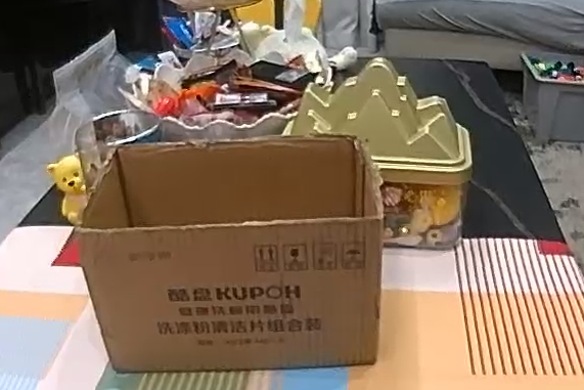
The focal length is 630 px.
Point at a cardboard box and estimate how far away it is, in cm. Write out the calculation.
Location: (222, 255)
Opposite edges: (82, 262), (381, 248)
Size in pixels = √((381 - 82)² + (262 - 248)²) = 299 px
Actual size ≈ 23.0 cm
Distance = focal length × actual size / size in pixels = 630 × 23.0 / 299 = 48.5 cm
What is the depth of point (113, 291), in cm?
46.9
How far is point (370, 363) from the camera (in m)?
0.542
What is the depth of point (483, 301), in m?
0.619
